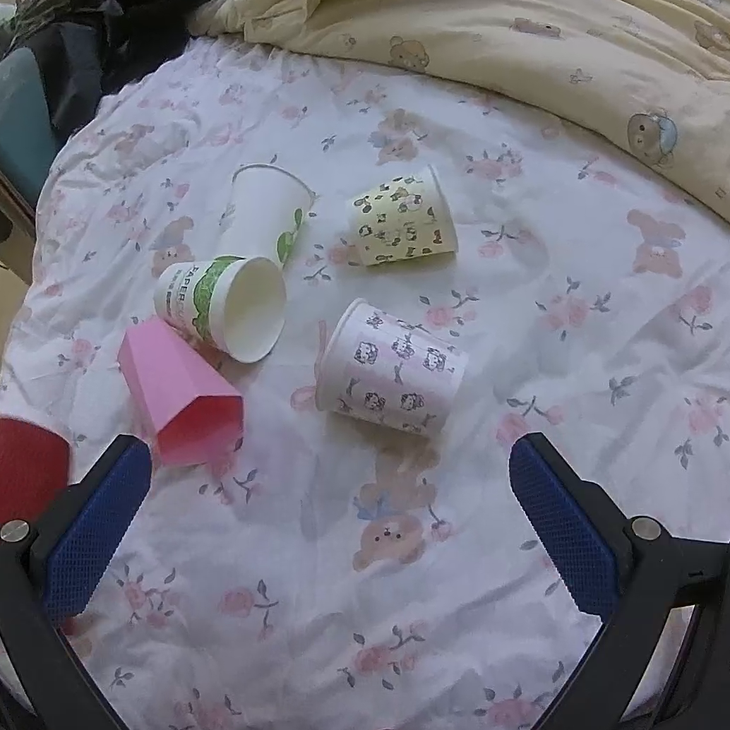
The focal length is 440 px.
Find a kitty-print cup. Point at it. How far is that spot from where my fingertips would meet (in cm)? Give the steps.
Where the fingertips would meet: at (334, 434), depth ≈ 12.9 cm
Kitty-print cup: at (381, 372), depth ≈ 22.2 cm
Ahead = object depth - fingertip depth = 22.2 - 12.9 = 9.3 cm
Right of the fingertips ≈ 2.5 cm
Down from the fingertips ≈ -0.7 cm
Straight-line distance = √(ahead² + right² + down²) = √(9.3² + 2.5² + (-0.7)²) = 9.7 cm
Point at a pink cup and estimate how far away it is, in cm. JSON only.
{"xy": [200, 419], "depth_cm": 27.0}
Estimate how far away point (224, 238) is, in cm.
31.6
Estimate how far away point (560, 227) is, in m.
0.295
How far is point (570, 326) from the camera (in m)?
0.257
